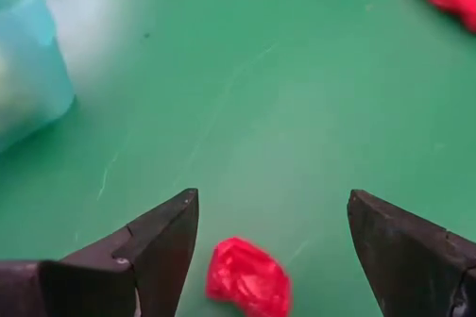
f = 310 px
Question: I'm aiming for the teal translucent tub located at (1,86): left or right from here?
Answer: left

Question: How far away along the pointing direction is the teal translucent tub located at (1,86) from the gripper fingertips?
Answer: approximately 49 mm

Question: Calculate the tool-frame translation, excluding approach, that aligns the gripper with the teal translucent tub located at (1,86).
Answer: 122 mm left and 35 mm up

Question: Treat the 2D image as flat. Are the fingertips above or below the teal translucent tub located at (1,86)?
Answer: below

